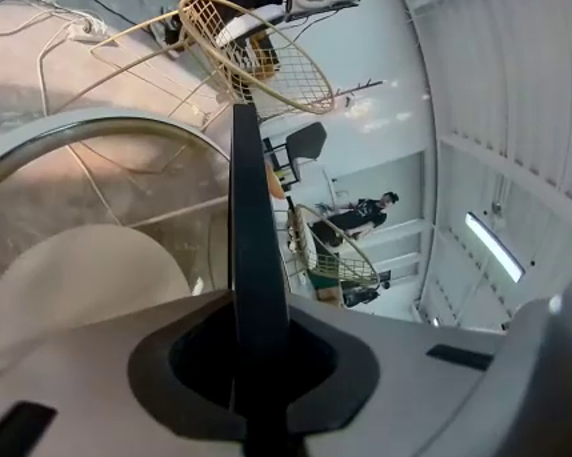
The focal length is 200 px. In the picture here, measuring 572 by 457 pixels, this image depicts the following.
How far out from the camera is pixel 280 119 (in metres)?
2.451

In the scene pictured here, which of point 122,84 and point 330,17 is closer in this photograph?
point 122,84

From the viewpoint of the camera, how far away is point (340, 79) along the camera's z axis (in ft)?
7.789

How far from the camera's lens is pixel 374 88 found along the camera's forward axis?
2.449m

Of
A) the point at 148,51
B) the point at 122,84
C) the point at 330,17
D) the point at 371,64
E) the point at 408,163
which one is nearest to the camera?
the point at 122,84

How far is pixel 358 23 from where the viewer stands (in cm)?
188.6

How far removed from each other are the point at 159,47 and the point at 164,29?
0.450ft

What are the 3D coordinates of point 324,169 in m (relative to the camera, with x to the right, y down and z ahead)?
(0.620, -0.895, 3.089)

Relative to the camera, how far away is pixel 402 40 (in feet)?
6.582

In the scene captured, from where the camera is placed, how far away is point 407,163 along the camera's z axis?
326.1cm

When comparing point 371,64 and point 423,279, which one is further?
point 423,279

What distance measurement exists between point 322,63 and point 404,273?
4.944 m

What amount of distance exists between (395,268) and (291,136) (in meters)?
4.122

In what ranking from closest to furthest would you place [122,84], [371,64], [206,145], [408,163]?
[206,145], [122,84], [371,64], [408,163]

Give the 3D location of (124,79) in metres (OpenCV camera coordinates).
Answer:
(-0.654, -0.605, 0.519)

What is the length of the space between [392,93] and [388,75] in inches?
11.03

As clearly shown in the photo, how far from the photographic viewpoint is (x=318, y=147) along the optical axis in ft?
5.980

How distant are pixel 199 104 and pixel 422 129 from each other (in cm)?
336.4

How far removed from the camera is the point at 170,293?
0.444 meters

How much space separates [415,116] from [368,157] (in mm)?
1004

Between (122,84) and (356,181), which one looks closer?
(122,84)

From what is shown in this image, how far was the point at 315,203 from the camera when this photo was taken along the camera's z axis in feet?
10.069

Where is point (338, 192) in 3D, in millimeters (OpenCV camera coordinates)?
(911, -605, 3506)
